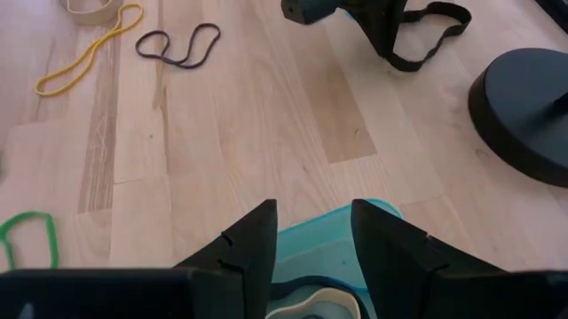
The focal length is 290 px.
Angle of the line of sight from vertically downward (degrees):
28
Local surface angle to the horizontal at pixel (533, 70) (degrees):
1
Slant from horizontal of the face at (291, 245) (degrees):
0
